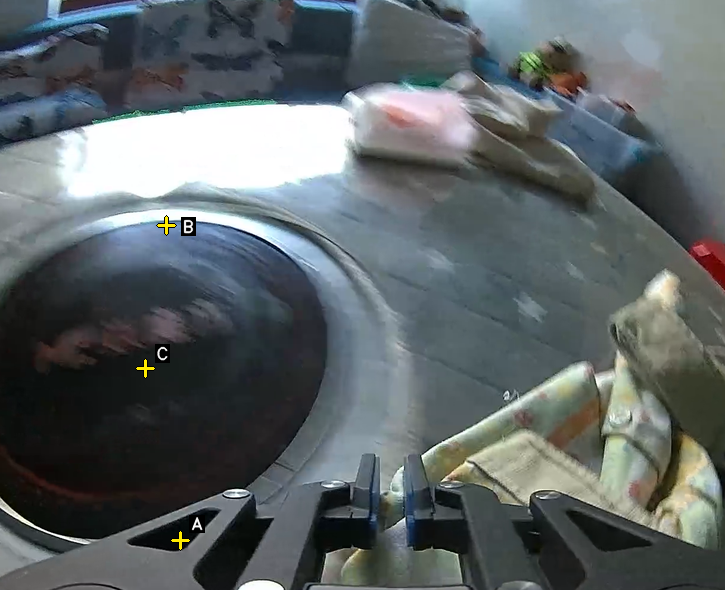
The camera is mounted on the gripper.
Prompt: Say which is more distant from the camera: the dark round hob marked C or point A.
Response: The dark round hob marked C

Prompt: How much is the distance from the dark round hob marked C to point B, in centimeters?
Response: 13.0 cm

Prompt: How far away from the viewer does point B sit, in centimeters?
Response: 29.5 cm

